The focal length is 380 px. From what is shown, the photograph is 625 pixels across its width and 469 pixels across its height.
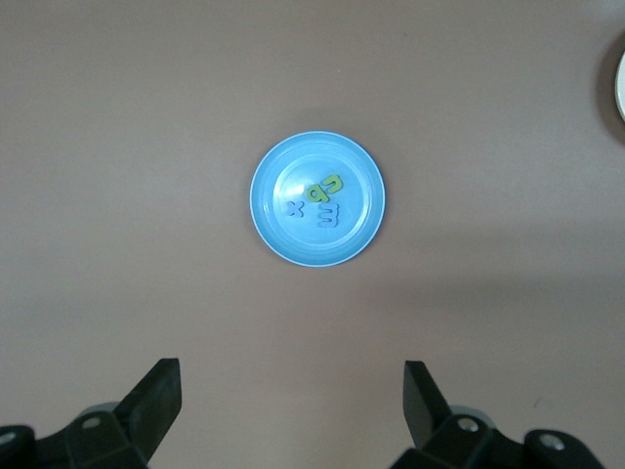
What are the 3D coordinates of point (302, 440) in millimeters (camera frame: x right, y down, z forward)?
(-22, 330, 618)

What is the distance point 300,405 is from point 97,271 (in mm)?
393

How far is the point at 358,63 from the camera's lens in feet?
1.83

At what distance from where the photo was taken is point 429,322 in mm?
589

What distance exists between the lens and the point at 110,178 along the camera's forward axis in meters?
0.59

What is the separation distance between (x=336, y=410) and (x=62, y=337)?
0.47 m

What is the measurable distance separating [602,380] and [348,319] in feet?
1.34

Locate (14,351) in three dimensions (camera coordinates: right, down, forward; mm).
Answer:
(-502, 187, 625)

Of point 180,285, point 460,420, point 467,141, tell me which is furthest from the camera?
point 180,285

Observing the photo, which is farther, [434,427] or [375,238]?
[375,238]

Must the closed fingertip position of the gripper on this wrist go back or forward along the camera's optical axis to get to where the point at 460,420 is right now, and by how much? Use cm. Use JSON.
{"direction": "back", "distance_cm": 5.8}

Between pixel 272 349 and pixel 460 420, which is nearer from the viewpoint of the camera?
pixel 460 420

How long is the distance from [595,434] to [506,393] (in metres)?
0.15

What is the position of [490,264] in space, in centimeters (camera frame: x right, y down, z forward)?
(26.8, 3.9, 57.6)

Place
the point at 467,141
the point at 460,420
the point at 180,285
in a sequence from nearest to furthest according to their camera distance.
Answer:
1. the point at 460,420
2. the point at 467,141
3. the point at 180,285

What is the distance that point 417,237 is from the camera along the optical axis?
1.895ft

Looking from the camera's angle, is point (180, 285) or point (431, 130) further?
point (180, 285)

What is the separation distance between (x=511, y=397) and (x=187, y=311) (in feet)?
1.75

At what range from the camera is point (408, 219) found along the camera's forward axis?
0.58 metres

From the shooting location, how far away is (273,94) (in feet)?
1.86

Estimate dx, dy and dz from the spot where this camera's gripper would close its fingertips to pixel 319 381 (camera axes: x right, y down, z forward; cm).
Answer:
(1.7, 16.7, 44.2)

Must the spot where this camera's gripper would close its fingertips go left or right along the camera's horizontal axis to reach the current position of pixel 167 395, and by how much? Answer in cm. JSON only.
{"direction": "left", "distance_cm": 4.4}

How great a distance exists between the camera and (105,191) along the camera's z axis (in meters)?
0.59

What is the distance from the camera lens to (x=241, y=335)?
0.60m

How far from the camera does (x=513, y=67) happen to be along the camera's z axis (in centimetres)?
54.7

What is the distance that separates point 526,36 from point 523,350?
0.47 metres

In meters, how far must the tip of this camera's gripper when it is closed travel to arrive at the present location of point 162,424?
0.05
